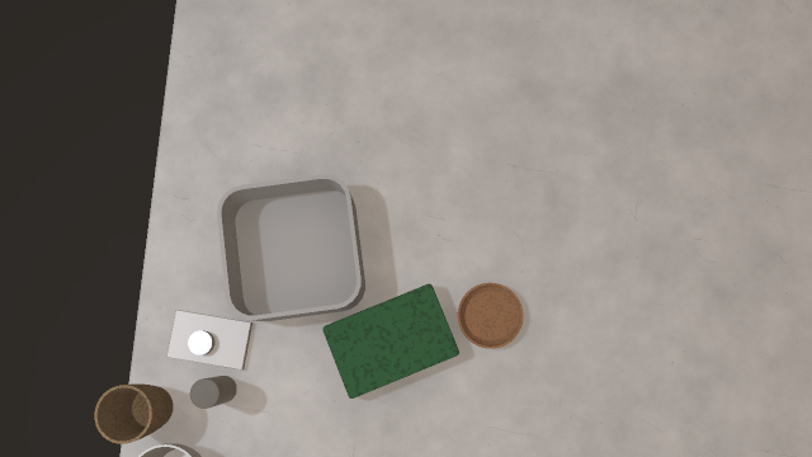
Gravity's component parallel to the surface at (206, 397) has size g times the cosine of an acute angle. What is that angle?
90 degrees.
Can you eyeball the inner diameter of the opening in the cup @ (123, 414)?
4.5 cm.
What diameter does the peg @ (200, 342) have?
2.3 cm.
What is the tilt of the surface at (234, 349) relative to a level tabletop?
0 degrees.
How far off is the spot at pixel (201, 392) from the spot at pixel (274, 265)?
14.4 cm.
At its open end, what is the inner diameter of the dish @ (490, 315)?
5.7 cm.
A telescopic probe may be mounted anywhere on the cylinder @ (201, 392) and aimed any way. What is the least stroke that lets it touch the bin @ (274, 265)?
5.9 cm.
